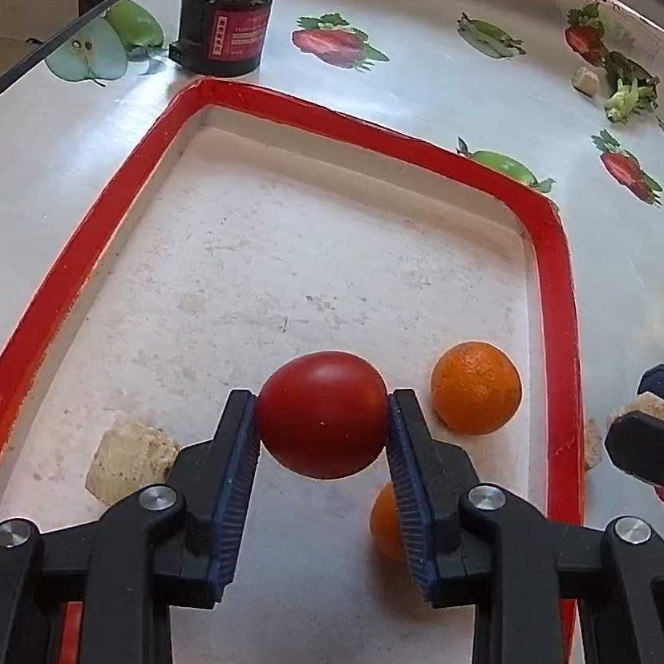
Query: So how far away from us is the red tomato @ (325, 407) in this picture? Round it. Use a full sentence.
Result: Measured from the camera, the red tomato @ (325, 407) is 11 centimetres away.
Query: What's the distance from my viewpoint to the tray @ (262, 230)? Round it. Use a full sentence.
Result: The range from the camera to the tray @ (262, 230) is 22 centimetres.
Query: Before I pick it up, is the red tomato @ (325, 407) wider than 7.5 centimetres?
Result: Nope.
